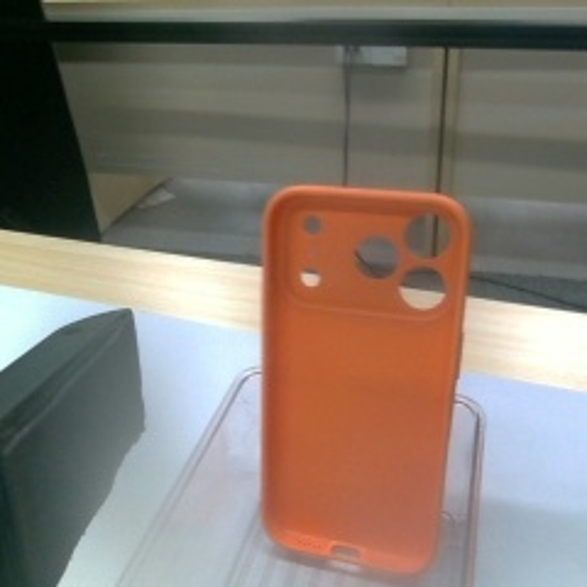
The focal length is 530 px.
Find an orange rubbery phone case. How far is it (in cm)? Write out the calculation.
Location: (363, 336)
Endpoints: (265, 374), (453, 385)
Apparent span = sqrt((453 - 265)**2 + (385 - 374)**2) = 188 px
True span ~ 7.5 cm
Depth = focal length * true span / apparent span = 530 * 7.5 / 188 = 21.1 cm
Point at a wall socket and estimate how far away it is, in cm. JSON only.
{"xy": [380, 59], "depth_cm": 126.0}
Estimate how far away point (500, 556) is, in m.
0.227
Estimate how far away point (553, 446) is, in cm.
27.1
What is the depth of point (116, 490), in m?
0.262
